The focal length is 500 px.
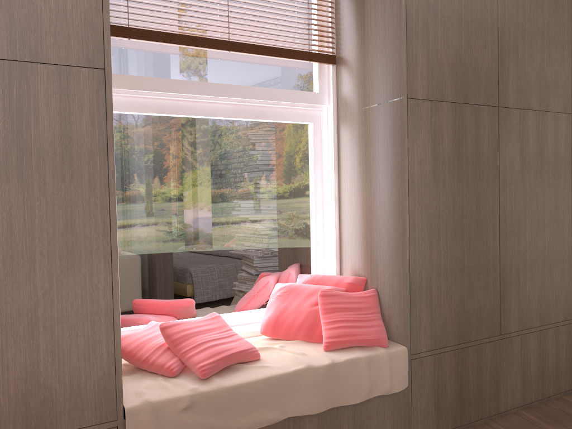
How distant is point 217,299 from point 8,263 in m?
1.29

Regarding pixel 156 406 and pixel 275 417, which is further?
pixel 275 417

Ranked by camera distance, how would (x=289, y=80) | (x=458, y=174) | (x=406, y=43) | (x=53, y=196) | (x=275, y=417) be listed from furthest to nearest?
1. (x=289, y=80)
2. (x=458, y=174)
3. (x=406, y=43)
4. (x=275, y=417)
5. (x=53, y=196)

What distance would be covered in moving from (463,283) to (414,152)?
2.60 feet

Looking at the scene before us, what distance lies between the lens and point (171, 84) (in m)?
2.59

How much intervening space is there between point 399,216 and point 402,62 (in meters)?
0.78

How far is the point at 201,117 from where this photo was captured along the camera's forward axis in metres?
2.75

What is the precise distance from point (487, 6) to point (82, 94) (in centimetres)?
223

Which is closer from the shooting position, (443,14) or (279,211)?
(443,14)

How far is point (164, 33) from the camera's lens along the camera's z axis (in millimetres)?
2497

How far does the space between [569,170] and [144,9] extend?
2.71 metres

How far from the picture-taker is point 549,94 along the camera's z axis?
3.04m

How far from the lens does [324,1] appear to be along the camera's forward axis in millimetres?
2942

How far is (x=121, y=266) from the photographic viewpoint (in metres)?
2.57

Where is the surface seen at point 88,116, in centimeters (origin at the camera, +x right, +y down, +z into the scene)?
(-72, -36, 181)

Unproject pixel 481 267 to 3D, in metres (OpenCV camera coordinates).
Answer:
(1.10, 0.30, 2.79)

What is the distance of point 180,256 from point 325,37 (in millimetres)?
1580

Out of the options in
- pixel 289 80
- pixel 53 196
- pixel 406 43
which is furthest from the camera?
pixel 289 80

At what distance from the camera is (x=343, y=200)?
2998 mm

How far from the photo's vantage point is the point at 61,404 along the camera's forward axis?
1784 millimetres

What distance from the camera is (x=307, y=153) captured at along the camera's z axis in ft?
10.1

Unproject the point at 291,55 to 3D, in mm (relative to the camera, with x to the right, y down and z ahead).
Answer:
(30, -911, 2839)

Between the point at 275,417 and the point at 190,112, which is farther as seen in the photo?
the point at 190,112
